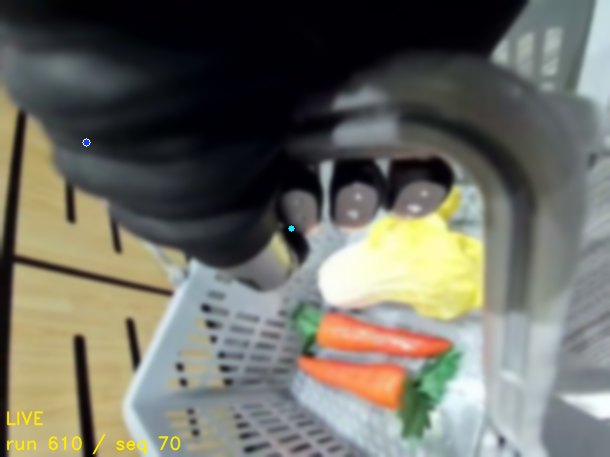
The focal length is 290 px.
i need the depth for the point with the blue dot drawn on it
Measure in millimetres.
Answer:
50
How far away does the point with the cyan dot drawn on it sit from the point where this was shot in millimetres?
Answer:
97
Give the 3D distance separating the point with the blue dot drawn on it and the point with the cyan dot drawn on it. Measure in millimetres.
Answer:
60
